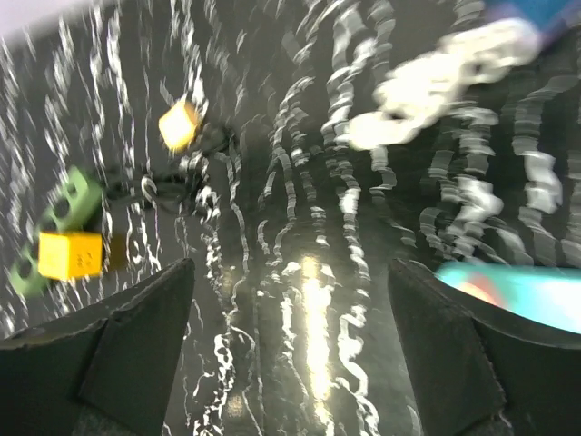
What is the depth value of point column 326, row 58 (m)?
It's roughly 0.393 meters from the lens.
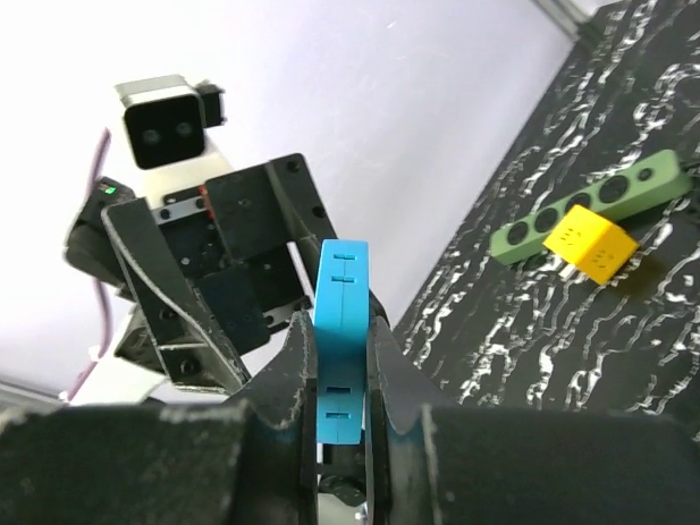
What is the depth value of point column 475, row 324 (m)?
It's roughly 0.649 meters from the lens.
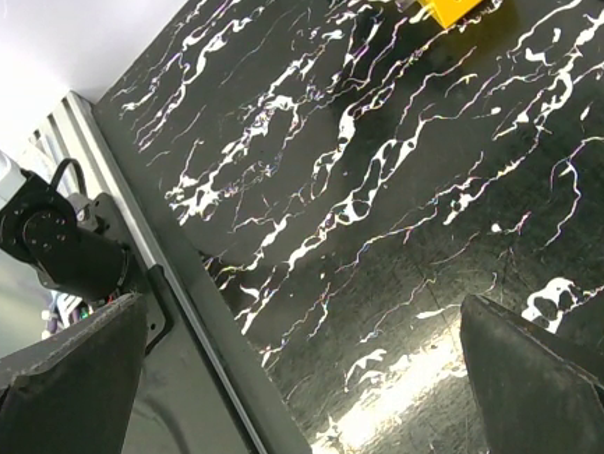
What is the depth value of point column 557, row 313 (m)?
It's roughly 0.325 meters from the lens.
